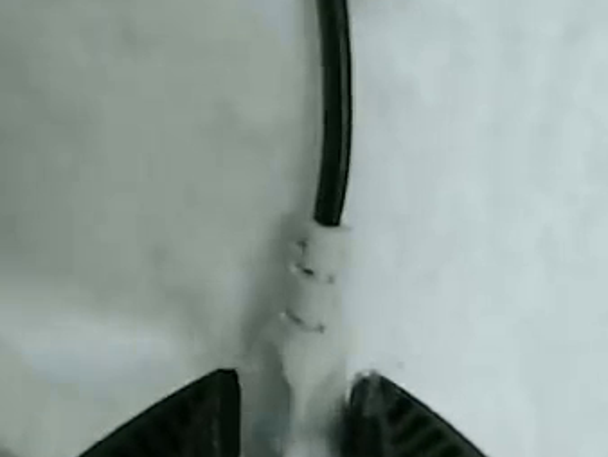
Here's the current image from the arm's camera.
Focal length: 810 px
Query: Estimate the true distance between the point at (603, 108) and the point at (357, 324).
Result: About 4.6 cm.
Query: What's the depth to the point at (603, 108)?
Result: 11.1 cm or so.
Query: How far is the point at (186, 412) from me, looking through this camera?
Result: 11.8 cm from the camera.
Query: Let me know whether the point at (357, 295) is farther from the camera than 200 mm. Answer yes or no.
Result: no
